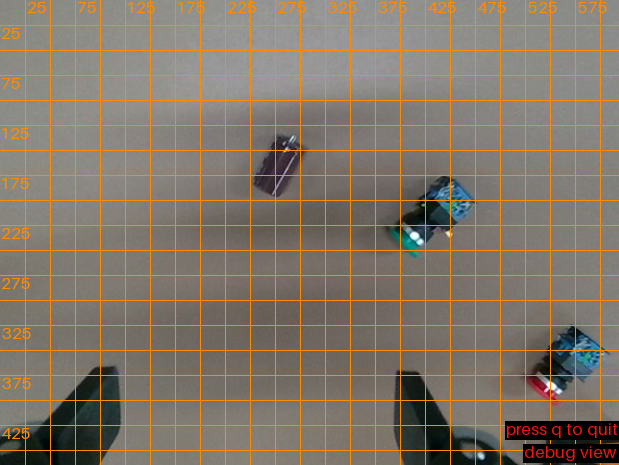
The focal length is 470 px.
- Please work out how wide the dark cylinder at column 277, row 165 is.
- About 1.2in.
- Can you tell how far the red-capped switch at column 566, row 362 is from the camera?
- About 18.6in.
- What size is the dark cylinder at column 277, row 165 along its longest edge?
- About 2.2in.
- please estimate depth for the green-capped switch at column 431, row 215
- About 17.2in.
